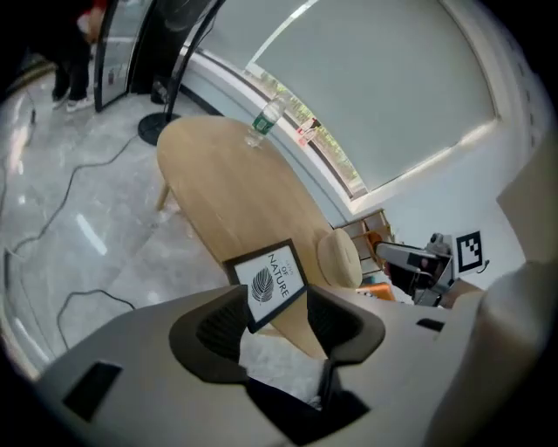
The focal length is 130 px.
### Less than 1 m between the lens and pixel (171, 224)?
yes

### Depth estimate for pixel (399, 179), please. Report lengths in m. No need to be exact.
1.21 m, roughly.

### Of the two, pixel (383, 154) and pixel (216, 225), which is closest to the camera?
Pixel (216, 225) sits closer.

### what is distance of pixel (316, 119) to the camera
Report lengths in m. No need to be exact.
1.11 m from the camera.

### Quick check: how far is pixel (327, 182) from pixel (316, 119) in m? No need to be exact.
Best guess: 0.66 m.

